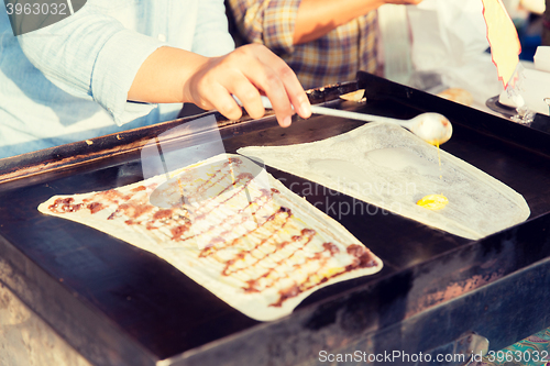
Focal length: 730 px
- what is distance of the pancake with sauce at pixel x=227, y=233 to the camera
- about 26.5 in
